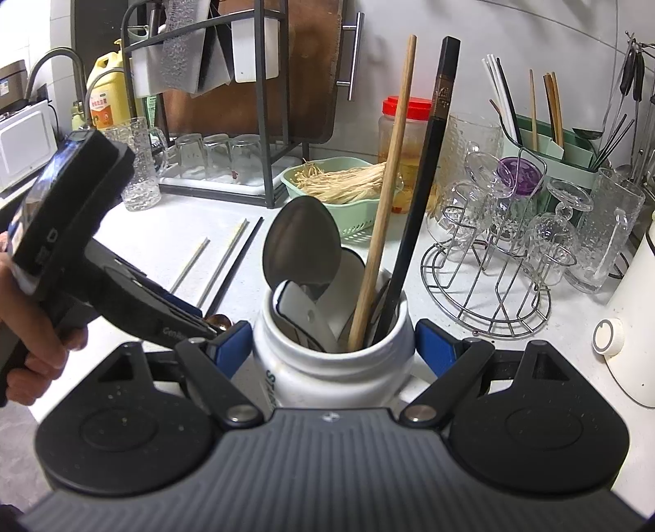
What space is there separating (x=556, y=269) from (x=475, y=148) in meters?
0.191

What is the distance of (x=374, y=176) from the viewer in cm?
35.4

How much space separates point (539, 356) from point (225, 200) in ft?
1.622

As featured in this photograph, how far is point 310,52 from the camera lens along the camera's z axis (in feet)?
1.379

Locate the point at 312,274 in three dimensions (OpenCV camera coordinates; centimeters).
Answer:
(-0.8, 1.0, 12.0)

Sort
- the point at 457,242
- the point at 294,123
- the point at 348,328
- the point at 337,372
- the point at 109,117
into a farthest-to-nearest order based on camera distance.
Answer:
the point at 109,117 → the point at 294,123 → the point at 457,242 → the point at 348,328 → the point at 337,372

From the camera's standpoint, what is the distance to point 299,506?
0.033 meters

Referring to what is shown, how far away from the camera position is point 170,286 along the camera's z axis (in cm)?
31.8

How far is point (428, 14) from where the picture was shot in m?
0.365

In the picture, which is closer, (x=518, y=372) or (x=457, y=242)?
(x=518, y=372)

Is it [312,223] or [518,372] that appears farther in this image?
[312,223]

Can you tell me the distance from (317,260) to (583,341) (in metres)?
0.341

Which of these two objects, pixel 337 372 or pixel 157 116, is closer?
pixel 337 372

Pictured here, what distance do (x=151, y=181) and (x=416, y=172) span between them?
460 mm

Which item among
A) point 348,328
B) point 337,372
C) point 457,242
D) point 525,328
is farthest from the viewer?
point 457,242

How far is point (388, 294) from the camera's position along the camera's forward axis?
0.397 ft

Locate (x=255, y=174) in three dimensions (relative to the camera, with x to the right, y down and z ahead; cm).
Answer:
(-13.4, -13.4, 51.0)

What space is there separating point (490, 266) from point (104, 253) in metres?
0.404

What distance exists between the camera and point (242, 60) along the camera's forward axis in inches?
13.88

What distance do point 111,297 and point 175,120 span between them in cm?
56.3

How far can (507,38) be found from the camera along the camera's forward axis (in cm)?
33.9

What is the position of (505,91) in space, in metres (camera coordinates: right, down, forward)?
(0.229, -0.209, 0.312)

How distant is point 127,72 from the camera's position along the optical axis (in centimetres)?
39.5
